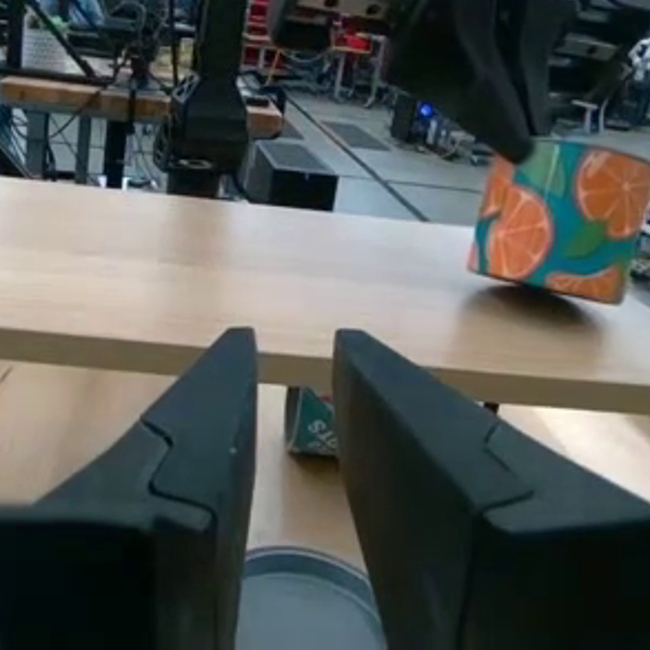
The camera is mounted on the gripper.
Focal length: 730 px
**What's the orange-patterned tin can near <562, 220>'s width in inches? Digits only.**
2.4

